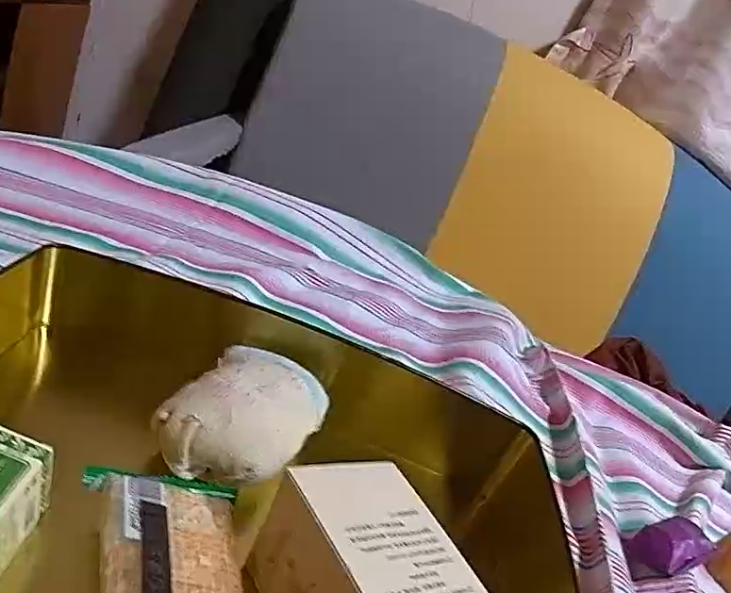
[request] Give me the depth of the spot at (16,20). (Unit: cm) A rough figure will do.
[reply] 85 cm
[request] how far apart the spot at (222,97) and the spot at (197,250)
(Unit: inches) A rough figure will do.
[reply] 29 in
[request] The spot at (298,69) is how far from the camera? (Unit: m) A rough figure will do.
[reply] 0.98 m
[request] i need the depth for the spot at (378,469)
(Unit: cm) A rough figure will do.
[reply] 21 cm
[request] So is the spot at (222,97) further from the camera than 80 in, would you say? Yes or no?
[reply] no
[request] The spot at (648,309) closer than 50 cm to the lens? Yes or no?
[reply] no
